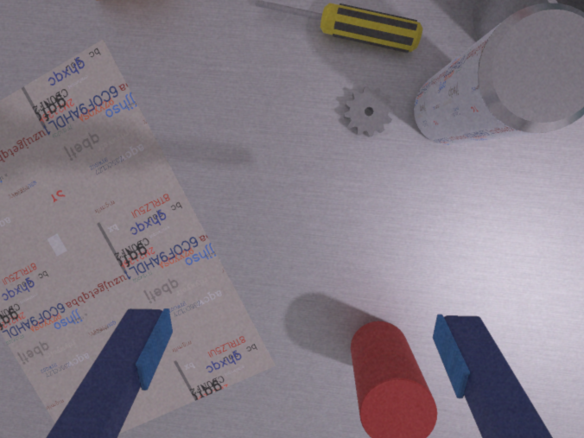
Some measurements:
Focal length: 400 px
How far would I have to move to get from the cylinder located at (390, 387) to the screwdriver located at (361, 25) in a straight line? Answer: 9 in
Estimate depth: the gear located at (375, 107). Answer: 11 in
camera to the cylinder located at (390, 387) longer than camera to the can located at (517, 79)? Answer: yes
Is the camera more than 8 in away from the screwdriver located at (361, 25)? Answer: yes
Find the distance between the surface at (199, 60) and the camera. Answer: 12 in
